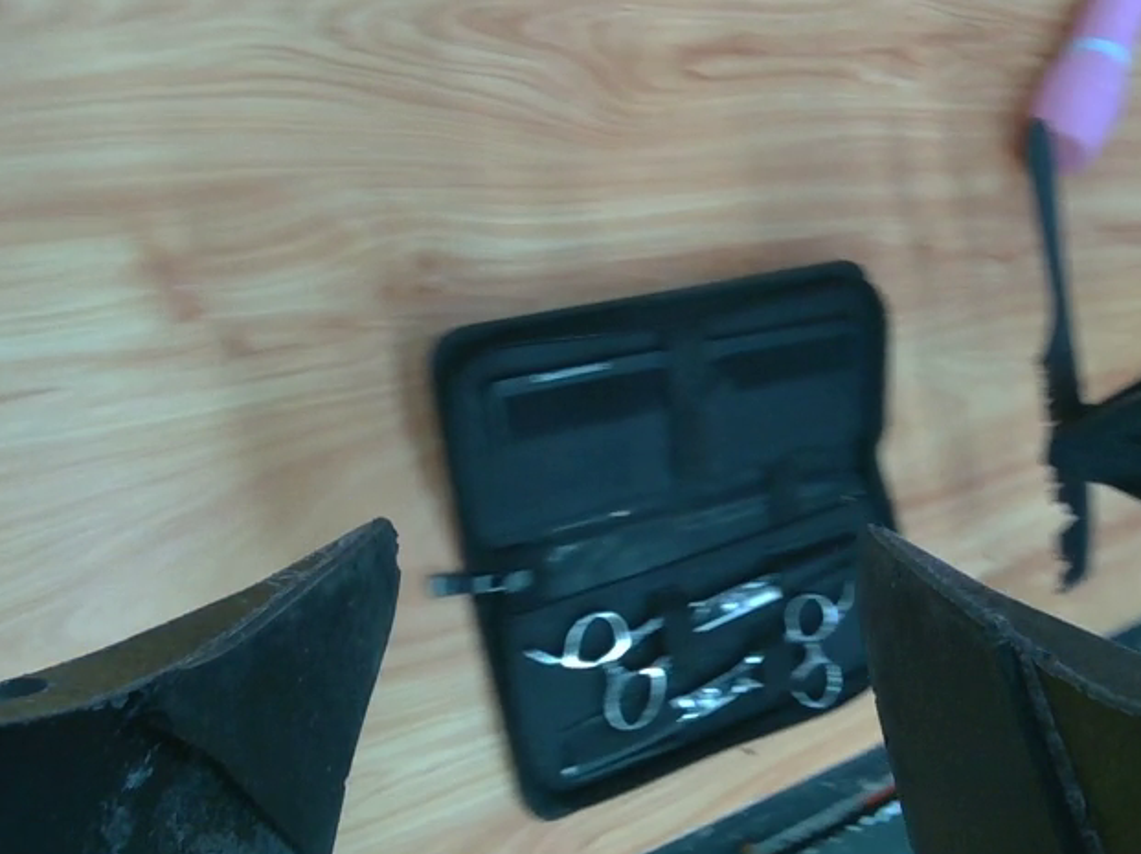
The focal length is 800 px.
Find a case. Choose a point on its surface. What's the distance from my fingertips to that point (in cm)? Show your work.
Where the fingertips would meet: pixel (624, 541), depth: about 14.9 cm
Case: pixel (664, 417), depth: about 34.8 cm
Forward = object depth - fingertip depth = 34.8 - 14.9 = 19.9 cm
Right of the fingertips: about 1.6 cm
Down from the fingertips: about -3.1 cm
Straight-line distance = sqrt(forward^2 + right^2 + down^2) = sqrt(19.9^2 + 1.6^2 + (-3.1)^2) = 20.2 cm
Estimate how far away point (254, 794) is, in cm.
9.1
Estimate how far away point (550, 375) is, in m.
0.32
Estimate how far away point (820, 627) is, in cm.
39.3
